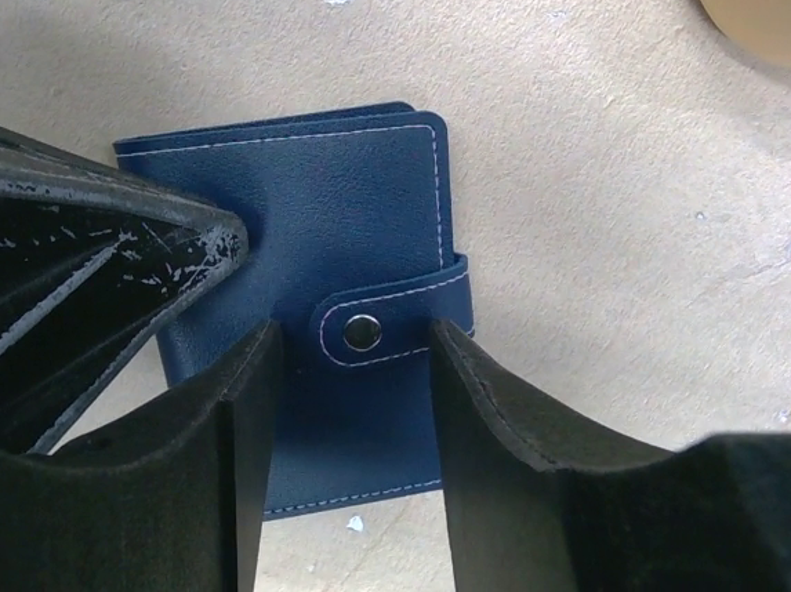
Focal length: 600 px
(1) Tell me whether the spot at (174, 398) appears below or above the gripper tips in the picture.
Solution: below
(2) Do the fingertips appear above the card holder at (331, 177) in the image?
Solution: no
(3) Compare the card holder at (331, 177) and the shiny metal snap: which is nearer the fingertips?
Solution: the shiny metal snap
